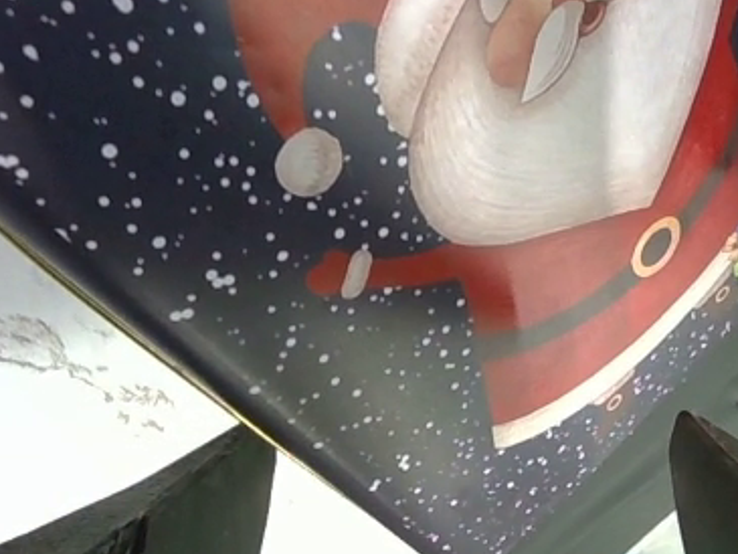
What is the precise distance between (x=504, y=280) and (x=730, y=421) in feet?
1.045

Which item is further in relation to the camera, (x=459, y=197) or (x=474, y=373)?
(x=474, y=373)

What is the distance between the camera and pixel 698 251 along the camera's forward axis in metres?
0.158

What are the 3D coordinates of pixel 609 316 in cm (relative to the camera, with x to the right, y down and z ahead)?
(4.8, 0.8, 15.2)

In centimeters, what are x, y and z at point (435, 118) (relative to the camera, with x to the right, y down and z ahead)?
(0.9, -2.1, 10.9)

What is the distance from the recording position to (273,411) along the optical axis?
4.66 inches

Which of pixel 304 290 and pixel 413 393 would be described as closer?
pixel 304 290

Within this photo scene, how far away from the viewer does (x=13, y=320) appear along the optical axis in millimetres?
160

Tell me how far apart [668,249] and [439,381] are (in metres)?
0.055

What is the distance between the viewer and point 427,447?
0.467ft

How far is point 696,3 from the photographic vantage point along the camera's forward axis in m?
0.124

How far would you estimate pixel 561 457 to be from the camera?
16.9 centimetres

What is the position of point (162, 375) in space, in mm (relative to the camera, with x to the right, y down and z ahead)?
(-46, 23, 186)

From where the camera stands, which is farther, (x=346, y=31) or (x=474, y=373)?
(x=474, y=373)

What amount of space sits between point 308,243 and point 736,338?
0.306 meters

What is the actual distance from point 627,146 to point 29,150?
0.091m

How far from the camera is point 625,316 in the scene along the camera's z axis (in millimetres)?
155

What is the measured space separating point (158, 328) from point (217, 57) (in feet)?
0.111

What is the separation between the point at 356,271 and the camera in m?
0.114

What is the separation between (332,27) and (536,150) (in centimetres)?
4.1

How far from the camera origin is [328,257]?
110 mm

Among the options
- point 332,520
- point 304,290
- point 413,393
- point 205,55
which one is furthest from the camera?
point 332,520

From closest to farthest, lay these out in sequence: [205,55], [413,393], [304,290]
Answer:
[205,55]
[304,290]
[413,393]
